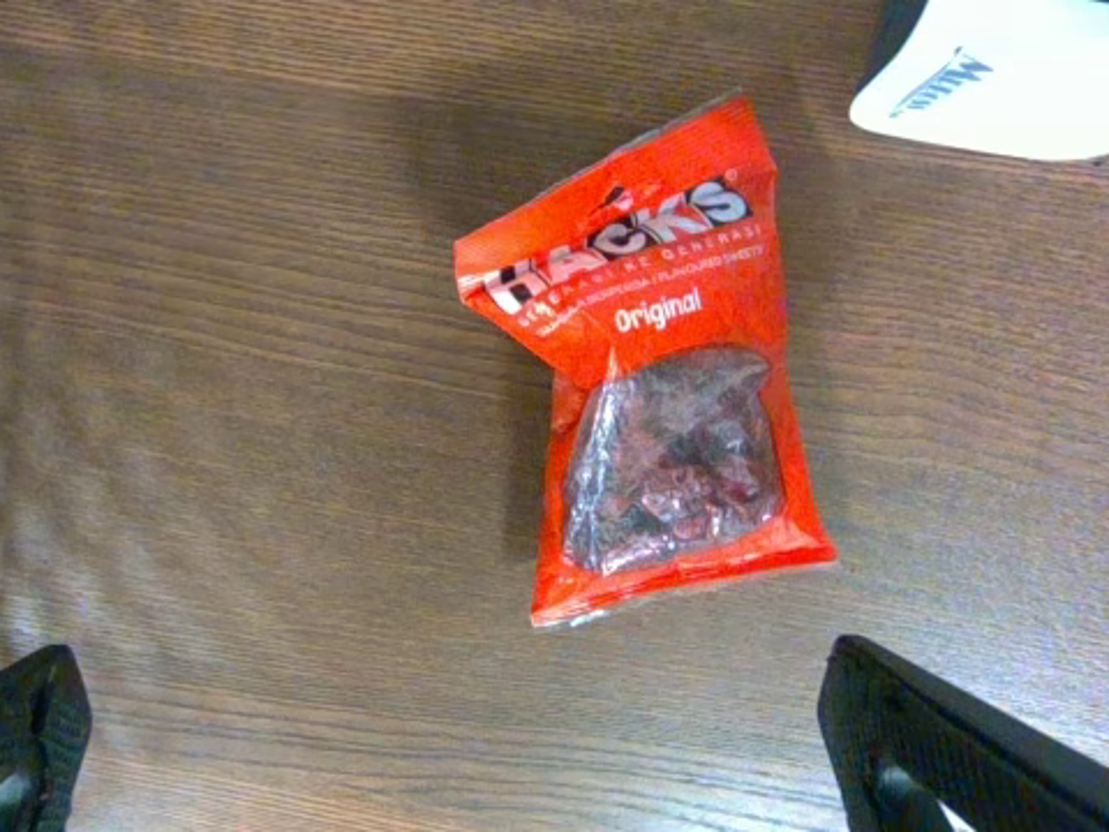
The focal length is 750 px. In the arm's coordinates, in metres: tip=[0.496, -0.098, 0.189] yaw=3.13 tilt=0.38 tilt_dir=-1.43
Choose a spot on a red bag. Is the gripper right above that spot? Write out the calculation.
Red bag: at (624, 273)
Going straight down, the gripper lands at: (487, 463)
Error right in the picture ~ 0.041 m
Error up in the picture ~ 0.066 m
Picture right, in the arm's axes = (cos(yaw), sin(yaw)) = (cos(3.13), sin(3.13)) = (-1.000, 0.012)
Picture up, in the arm's axes = (-sin(yaw), cos(yaw)) = (-0.012, -1.000)
Move = error right * picture right + error up * picture up = 0.041 * (-1.000, 0.012) + 0.066 * (-0.012, -1.000) = (-0.042, -0.066) m
New position = tip + move = (0.496, -0.098) + (-0.042, -0.066) = (0.454, -0.164) m
Distance to move = sqrt((-0.042)**2 + (-0.066)**2) = 0.078 m
Lined up (within 0.02 m)? 0.078 >= 0.02, so no
